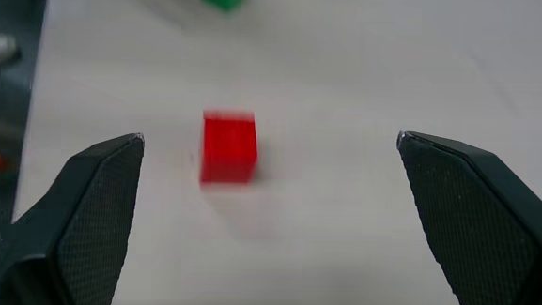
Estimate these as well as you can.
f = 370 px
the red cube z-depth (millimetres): 203
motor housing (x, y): motor housing not found
